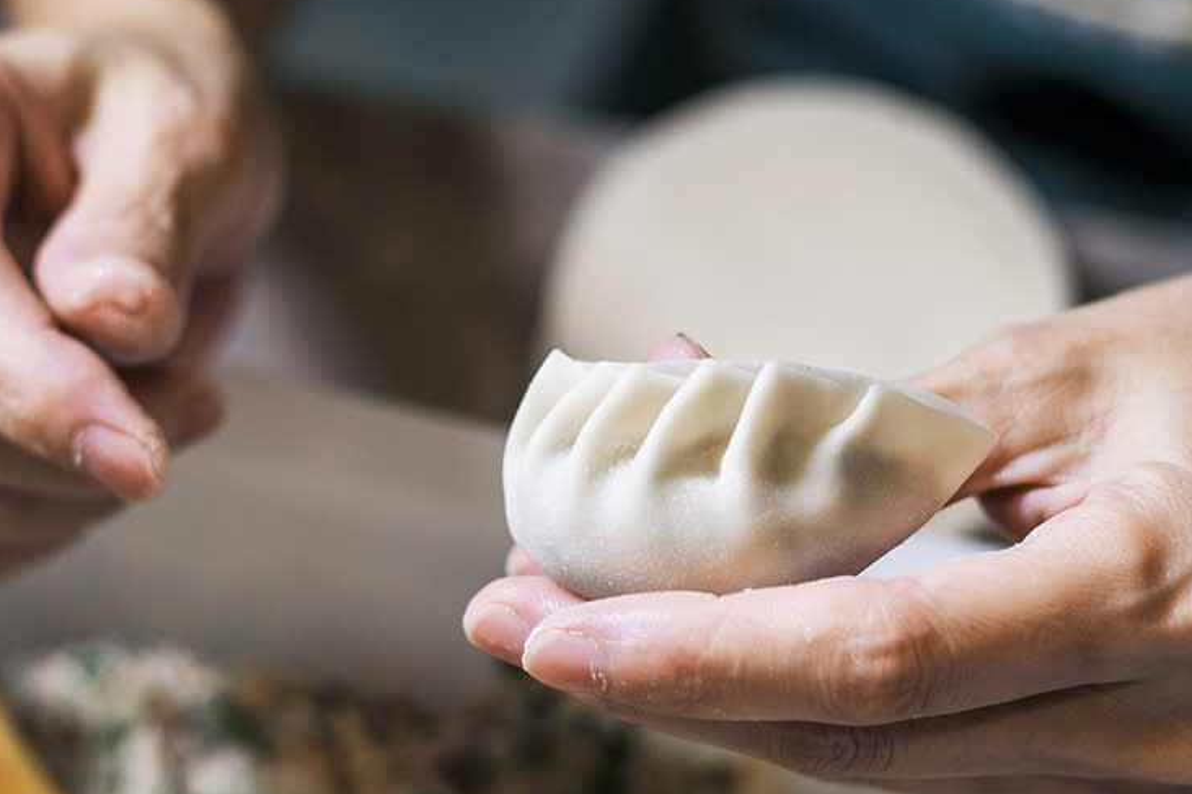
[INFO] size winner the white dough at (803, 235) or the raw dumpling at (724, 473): the white dough
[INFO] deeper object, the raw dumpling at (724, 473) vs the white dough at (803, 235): the white dough
